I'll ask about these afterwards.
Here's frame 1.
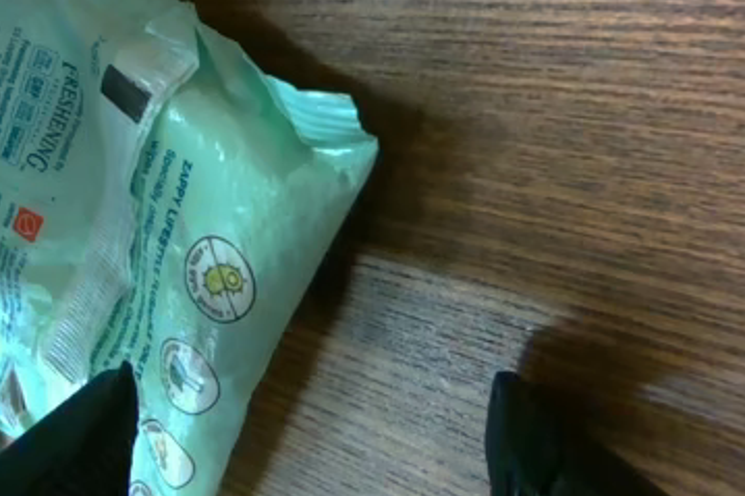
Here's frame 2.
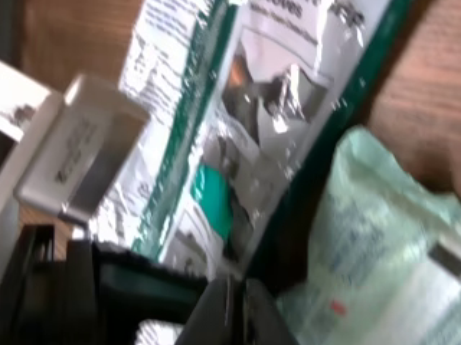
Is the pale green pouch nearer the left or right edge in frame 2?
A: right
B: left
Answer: A
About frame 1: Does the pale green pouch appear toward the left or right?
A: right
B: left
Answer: B
